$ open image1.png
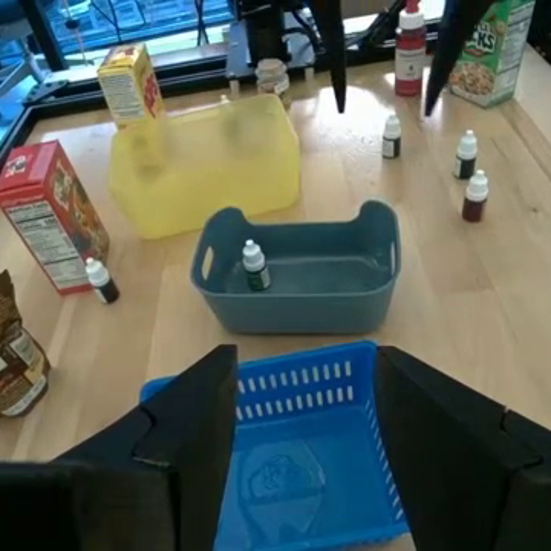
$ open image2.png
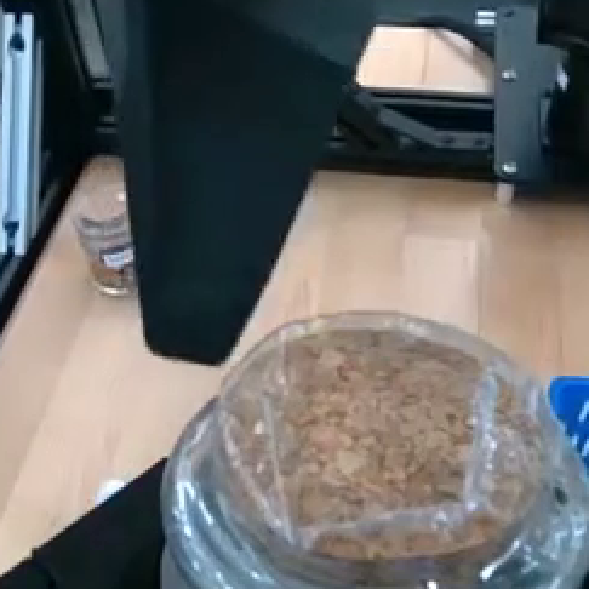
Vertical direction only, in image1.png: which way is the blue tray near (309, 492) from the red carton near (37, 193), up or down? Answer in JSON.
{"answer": "down"}
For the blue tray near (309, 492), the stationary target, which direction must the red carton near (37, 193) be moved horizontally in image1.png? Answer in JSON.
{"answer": "right"}
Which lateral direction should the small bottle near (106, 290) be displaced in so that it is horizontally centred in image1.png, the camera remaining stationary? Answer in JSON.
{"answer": "right"}
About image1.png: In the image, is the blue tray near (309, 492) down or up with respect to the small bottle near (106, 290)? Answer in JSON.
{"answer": "down"}
